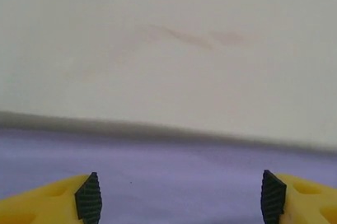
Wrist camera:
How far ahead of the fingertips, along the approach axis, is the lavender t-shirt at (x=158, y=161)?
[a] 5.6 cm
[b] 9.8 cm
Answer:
[b]
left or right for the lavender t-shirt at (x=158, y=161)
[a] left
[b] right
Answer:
[a]
